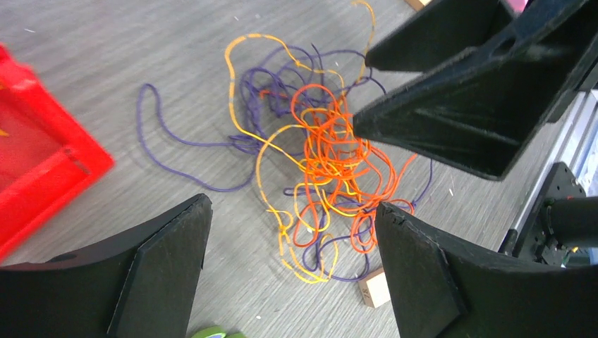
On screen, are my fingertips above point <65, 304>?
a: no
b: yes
b
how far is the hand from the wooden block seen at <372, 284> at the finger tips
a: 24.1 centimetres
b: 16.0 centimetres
b
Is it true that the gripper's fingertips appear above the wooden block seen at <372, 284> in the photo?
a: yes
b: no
a
